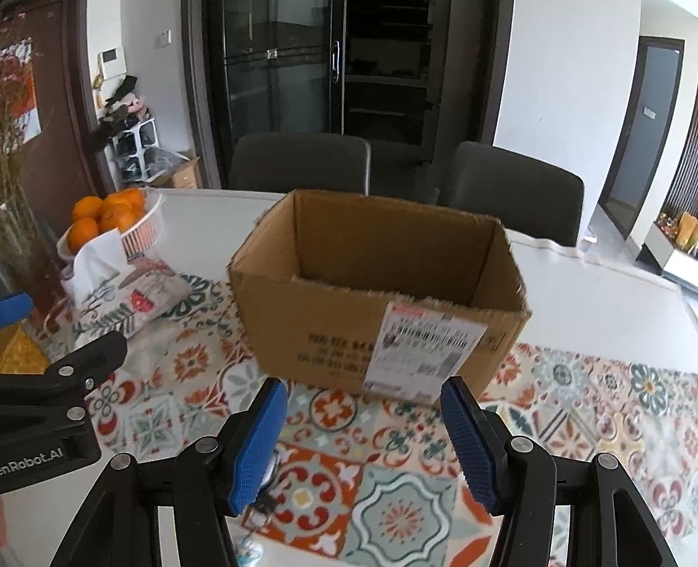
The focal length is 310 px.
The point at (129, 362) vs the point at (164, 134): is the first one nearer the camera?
yes
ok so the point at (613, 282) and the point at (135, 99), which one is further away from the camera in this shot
the point at (135, 99)
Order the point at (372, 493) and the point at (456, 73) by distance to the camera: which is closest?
the point at (372, 493)
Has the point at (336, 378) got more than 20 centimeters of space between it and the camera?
yes
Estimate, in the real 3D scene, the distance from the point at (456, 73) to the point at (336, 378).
153.3 centimeters
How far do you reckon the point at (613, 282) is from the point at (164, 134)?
222.1 centimeters
